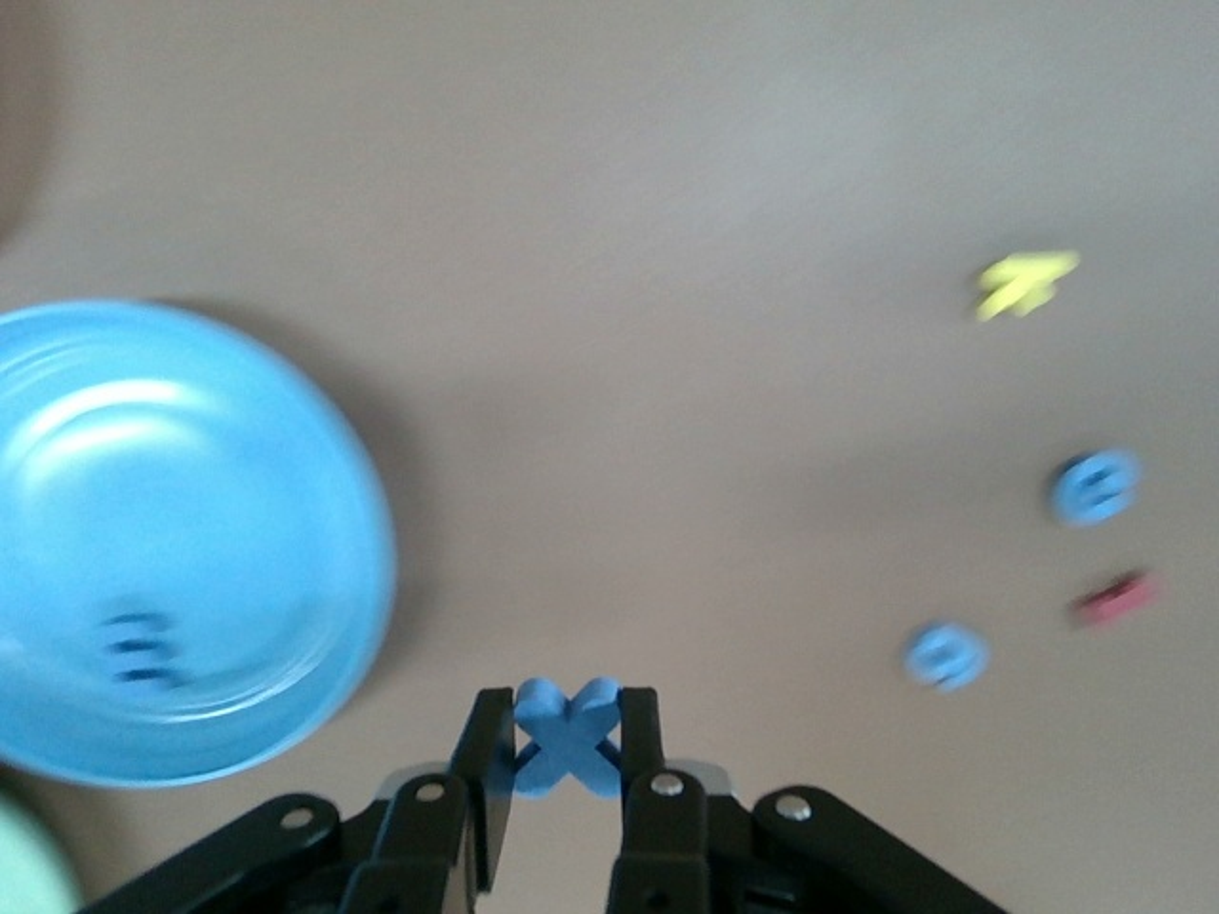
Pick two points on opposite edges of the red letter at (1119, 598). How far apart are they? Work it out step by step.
Physical size ≈ 3.9 cm
Edges: (1085, 616), (1155, 581)
Size in the image = √((1155 - 1085)² + (616 - 581)²) = 78 px
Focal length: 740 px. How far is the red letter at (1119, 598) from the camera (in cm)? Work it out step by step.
Distance from the camera = focal length · physical size / size in the image = 740 · 3.9 / 78 = 37.0 cm
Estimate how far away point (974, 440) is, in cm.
33.5
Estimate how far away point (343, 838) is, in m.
0.111
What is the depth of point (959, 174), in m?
0.307
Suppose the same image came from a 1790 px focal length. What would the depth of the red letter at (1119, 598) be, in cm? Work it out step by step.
Distance from the camera = focal length · physical size / size in the image = 1790 · 3.9 / 78 = 89.5 cm
